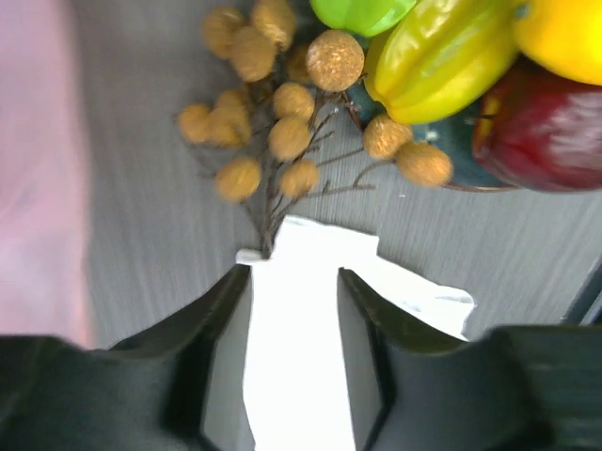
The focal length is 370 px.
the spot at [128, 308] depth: 332 millimeters
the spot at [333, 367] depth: 327 millimeters
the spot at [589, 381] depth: 31 millimeters
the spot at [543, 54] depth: 139 millimeters
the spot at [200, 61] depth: 224 millimeters
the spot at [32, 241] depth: 294 millimeters
